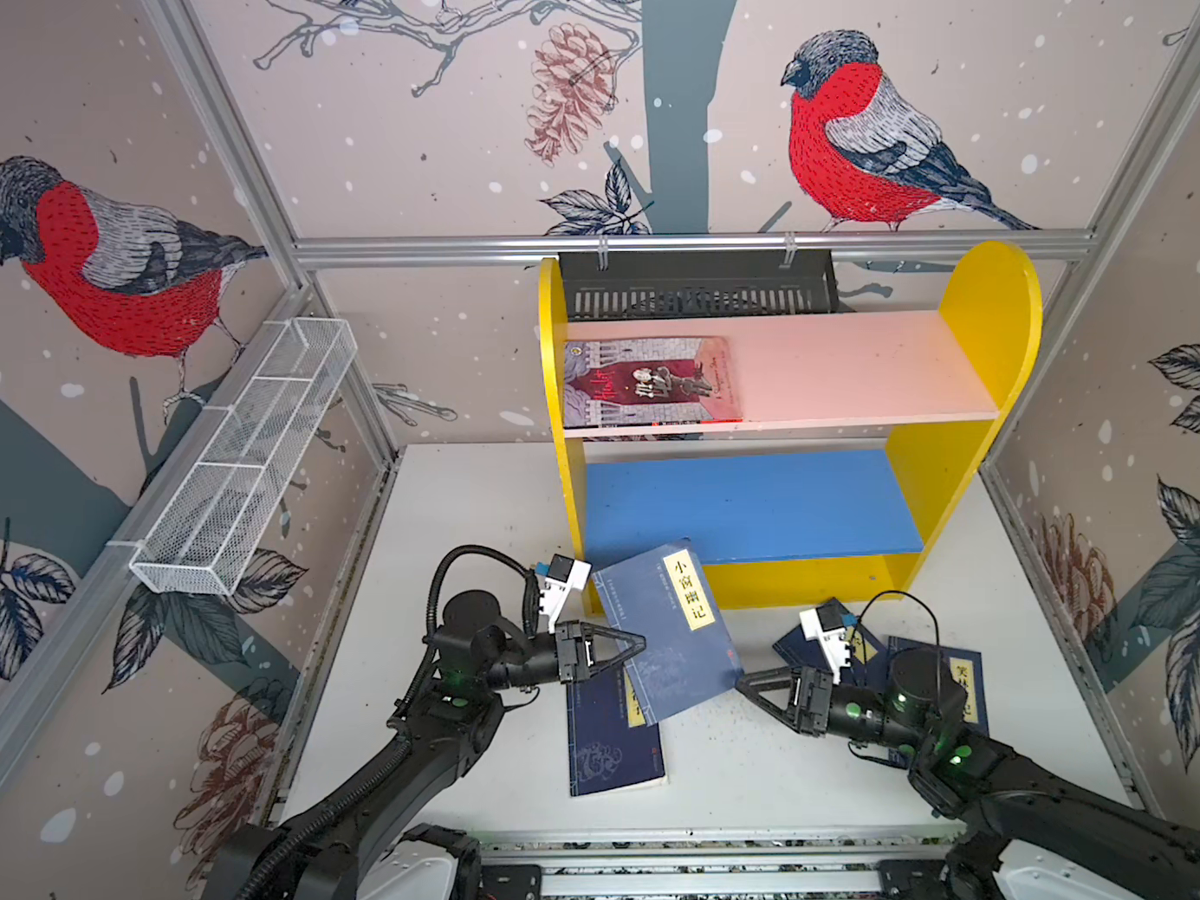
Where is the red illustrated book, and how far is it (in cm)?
(608, 383), 71.7 cm
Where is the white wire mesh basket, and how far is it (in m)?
(271, 407), 0.854 m
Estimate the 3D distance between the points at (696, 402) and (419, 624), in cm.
58.0
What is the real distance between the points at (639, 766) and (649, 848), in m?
0.098
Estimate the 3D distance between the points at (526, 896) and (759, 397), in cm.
64.4
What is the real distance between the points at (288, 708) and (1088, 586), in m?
1.242
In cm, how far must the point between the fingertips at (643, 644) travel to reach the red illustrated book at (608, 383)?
30.4
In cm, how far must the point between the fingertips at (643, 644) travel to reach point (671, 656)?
3.6
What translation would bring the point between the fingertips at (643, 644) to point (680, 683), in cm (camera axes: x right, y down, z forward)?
4.3, 4.3, -1.1
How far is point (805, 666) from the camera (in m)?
0.661
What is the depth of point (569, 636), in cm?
68.2
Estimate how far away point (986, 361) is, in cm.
76.3
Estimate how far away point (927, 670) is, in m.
0.618
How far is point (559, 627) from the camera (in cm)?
67.7
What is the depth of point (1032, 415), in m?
1.144
